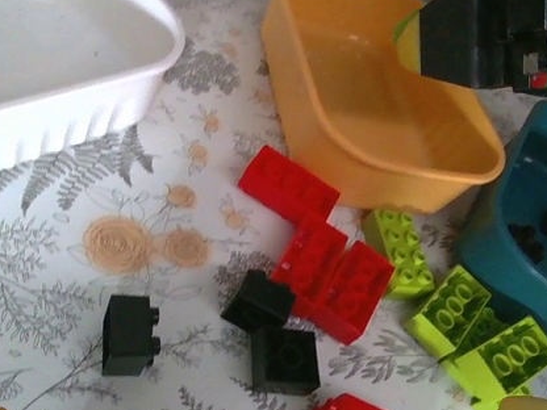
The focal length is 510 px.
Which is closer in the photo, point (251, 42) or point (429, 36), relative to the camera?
point (429, 36)

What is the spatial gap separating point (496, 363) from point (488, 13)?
0.20m

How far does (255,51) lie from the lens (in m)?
0.47

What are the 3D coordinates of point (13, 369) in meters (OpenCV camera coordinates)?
(-0.125, 0.079, 0.233)

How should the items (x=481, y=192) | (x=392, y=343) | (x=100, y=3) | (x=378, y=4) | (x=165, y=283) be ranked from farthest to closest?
(x=378, y=4)
(x=481, y=192)
(x=100, y=3)
(x=392, y=343)
(x=165, y=283)

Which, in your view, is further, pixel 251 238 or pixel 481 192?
pixel 481 192

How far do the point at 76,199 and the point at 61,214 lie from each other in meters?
0.01

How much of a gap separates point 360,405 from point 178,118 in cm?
23.4

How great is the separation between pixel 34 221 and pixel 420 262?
9.78 inches

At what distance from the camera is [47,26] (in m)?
0.37

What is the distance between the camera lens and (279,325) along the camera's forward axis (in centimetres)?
27.9

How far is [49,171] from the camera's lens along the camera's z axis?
12.10 inches

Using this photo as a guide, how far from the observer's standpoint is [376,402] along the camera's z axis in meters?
0.30

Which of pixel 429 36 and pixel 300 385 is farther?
pixel 429 36

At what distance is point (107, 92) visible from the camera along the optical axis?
0.946 feet

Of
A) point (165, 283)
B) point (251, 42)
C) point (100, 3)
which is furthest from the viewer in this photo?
point (251, 42)

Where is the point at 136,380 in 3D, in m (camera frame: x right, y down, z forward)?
(-0.071, 0.090, 0.254)

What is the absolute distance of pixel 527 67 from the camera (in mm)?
258

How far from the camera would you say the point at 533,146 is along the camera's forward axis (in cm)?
51.8

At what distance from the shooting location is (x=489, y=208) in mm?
357

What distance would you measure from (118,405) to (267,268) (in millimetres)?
126

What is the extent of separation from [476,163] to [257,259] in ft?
0.65

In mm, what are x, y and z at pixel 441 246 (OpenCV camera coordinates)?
(131, 33, 407)
